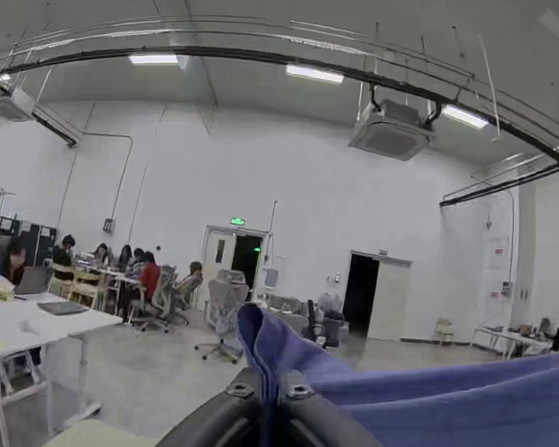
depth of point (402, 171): 7319 mm
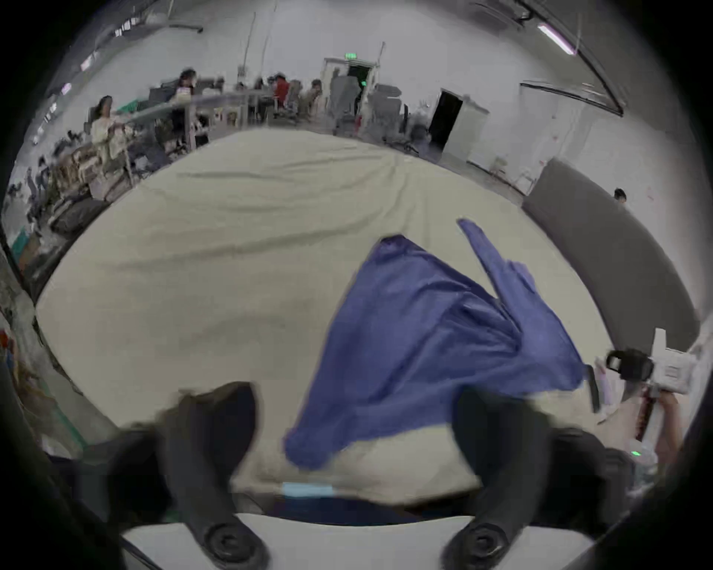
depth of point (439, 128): 5253 mm
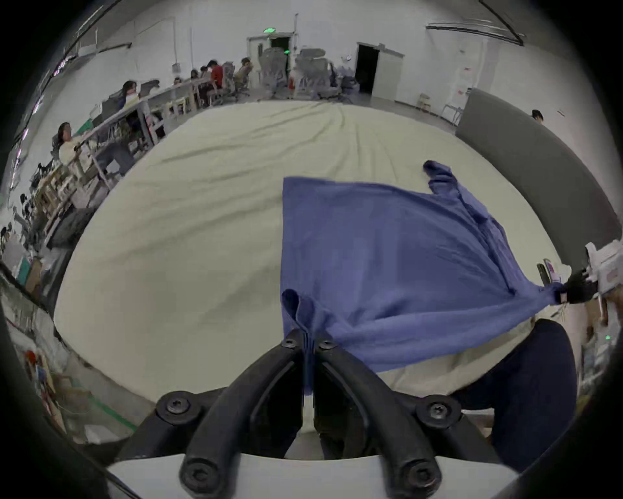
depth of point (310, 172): 390 mm
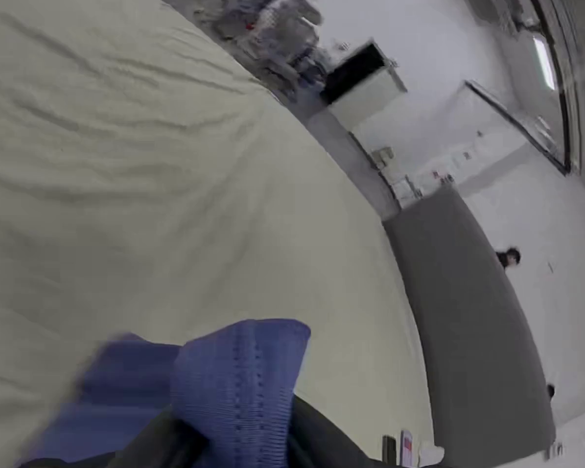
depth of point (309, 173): 1067 mm
